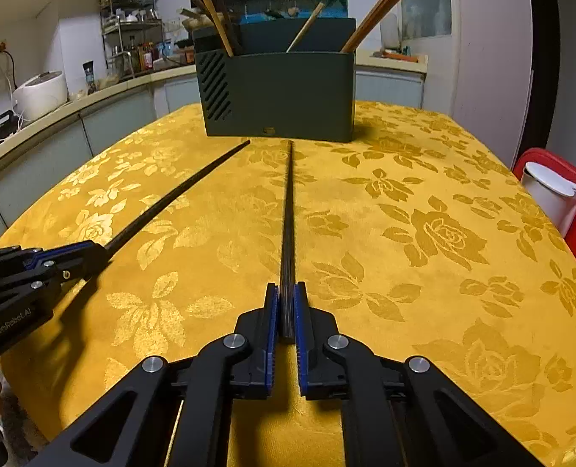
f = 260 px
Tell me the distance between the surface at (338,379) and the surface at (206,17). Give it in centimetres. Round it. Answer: Approx. 138 centimetres.
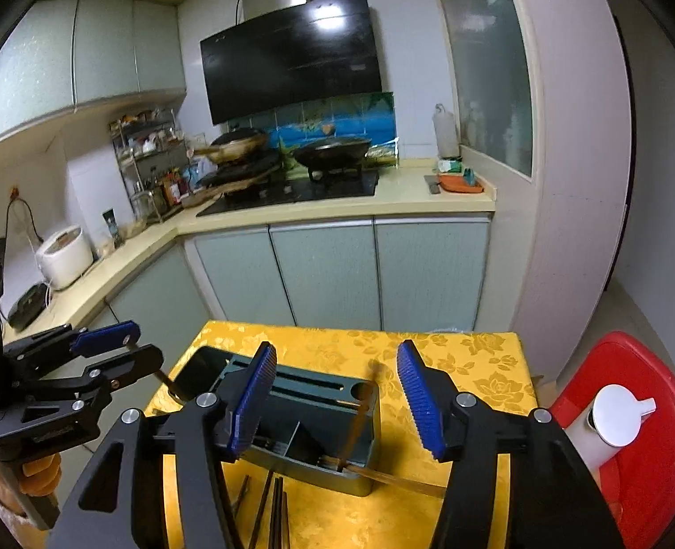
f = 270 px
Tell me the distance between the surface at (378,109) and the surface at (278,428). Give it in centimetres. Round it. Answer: Approx. 130 centimetres.
